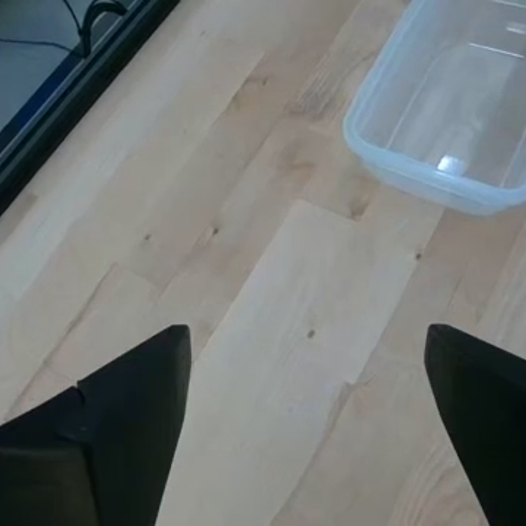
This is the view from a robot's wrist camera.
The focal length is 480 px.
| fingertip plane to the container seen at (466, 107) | 0.265 m |
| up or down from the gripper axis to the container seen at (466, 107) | up |
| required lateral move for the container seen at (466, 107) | right |
